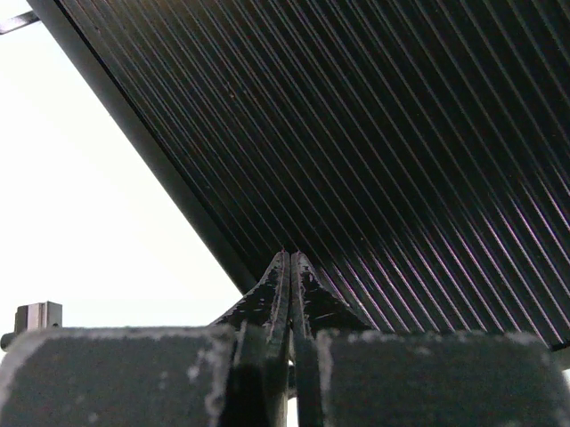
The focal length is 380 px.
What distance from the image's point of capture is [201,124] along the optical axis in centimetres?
14.9

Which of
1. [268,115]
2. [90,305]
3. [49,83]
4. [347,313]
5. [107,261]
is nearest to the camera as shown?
[347,313]

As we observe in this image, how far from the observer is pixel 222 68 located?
0.466ft

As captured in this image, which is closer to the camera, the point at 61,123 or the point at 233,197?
the point at 233,197

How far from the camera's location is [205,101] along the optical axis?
14.7cm

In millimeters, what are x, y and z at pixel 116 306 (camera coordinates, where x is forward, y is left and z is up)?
(288, 126, -70)

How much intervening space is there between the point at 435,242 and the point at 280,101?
0.264 feet

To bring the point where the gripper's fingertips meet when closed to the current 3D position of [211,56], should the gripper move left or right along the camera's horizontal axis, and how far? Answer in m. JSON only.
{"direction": "left", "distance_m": 0.029}

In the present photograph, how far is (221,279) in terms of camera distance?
0.821 feet

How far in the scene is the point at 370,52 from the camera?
133mm

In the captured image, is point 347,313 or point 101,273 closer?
point 347,313

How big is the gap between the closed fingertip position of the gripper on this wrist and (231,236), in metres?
0.028

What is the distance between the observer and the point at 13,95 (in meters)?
0.254

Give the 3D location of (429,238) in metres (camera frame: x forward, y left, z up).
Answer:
(0.148, -0.056, -0.010)

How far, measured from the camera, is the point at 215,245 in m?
0.163

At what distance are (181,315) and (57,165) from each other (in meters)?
0.133

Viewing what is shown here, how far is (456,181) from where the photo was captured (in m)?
0.140

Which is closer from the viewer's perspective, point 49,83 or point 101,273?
point 49,83

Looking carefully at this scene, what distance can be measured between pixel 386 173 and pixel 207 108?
7.2 centimetres

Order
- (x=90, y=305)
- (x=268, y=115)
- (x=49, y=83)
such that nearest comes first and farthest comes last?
(x=268, y=115) < (x=49, y=83) < (x=90, y=305)

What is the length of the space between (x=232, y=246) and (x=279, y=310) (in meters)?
0.077

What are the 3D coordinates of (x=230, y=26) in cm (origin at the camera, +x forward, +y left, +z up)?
(13.8, 2.0, 6.7)

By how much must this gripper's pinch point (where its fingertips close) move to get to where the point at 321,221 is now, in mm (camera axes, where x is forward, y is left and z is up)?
(3, -13, 15)

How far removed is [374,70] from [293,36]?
31 mm

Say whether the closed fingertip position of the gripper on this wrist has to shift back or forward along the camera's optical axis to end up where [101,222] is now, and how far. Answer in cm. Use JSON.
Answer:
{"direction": "forward", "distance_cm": 11.7}

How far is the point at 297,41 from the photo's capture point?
13.5 centimetres

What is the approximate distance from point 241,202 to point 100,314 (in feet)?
0.676
